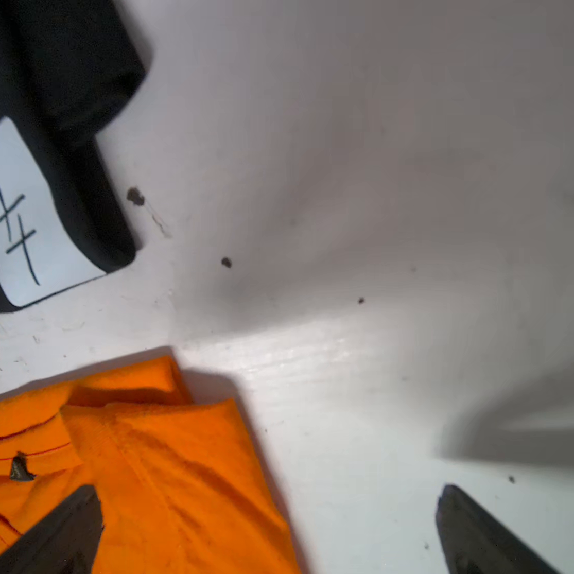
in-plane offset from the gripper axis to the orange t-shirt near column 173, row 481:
left: 3.7 centimetres, down: 2.8 centimetres
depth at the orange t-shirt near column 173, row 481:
13.3 centimetres
